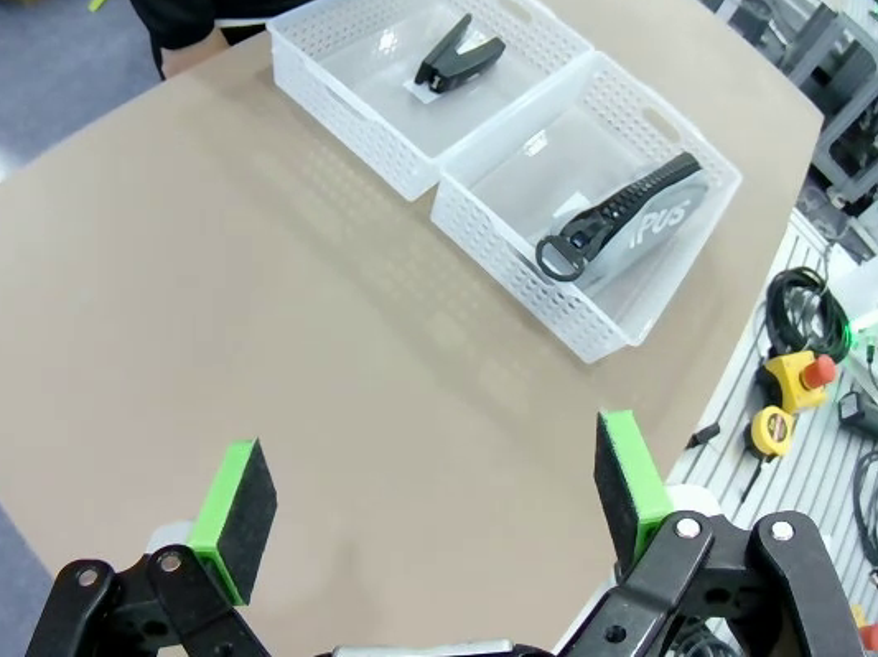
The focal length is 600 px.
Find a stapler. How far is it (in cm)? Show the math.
Pixel: (447, 68)
Edges: (438, 44), (476, 76)
Size in pixels = sqrt((476 - 438)**2 + (76 - 44)**2) = 50 px
True size ~ 5.4 cm
Depth = focal length * true size / size in pixels = 600 * 5.4 / 50 = 64.8 cm
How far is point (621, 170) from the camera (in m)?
0.623
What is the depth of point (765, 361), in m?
0.721
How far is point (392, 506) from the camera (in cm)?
40.9
